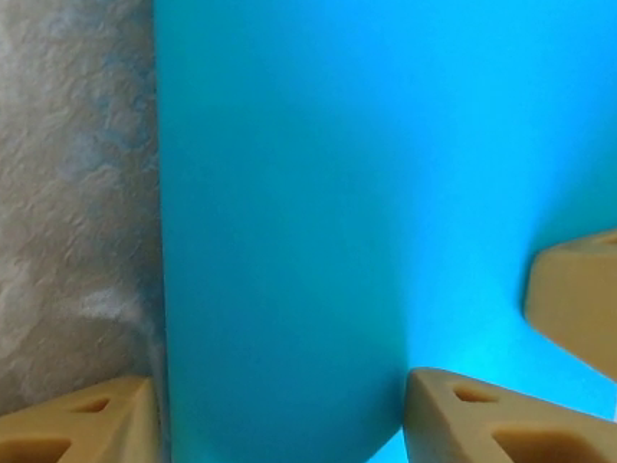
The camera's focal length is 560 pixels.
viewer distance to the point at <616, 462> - 6.6 centimeters.
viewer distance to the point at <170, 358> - 9.0 centimeters.
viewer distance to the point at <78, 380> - 8.9 centimeters.
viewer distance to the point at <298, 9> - 7.1 centimeters.
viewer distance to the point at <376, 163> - 8.2 centimeters.
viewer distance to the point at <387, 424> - 9.8 centimeters.
